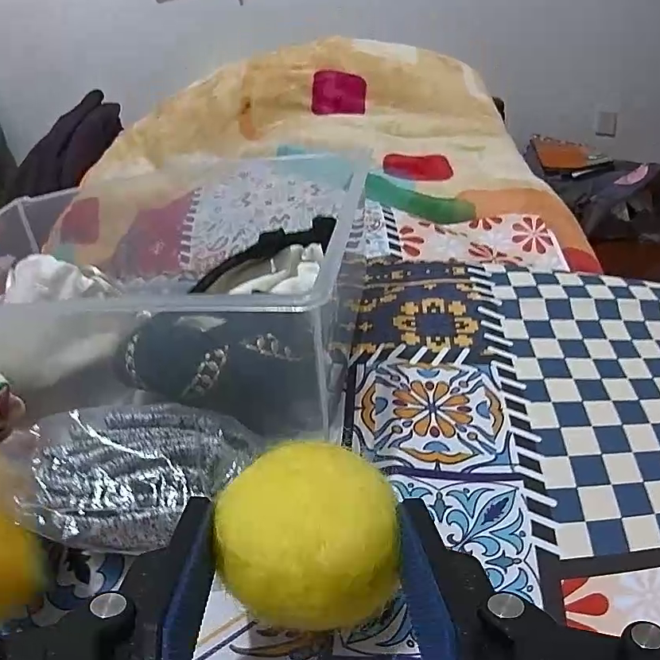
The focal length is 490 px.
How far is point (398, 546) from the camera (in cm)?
11.1
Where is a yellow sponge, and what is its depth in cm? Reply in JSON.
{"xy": [304, 525], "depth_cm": 10.5}
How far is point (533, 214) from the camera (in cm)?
40.9
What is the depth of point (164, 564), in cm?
9.0
